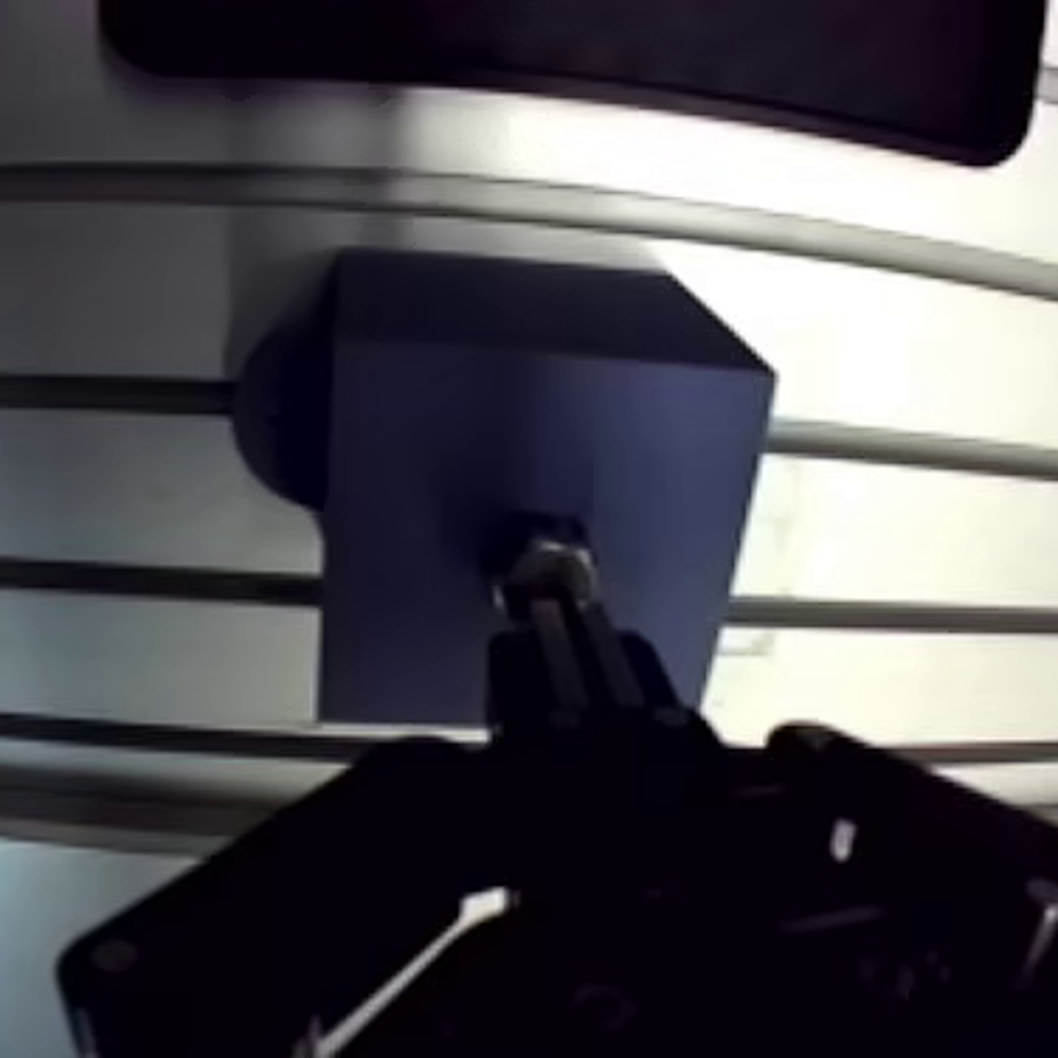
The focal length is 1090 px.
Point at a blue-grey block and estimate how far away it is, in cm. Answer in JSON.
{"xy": [547, 395], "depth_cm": 17.1}
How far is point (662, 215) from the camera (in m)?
0.23
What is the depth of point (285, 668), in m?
0.28
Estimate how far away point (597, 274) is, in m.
0.22
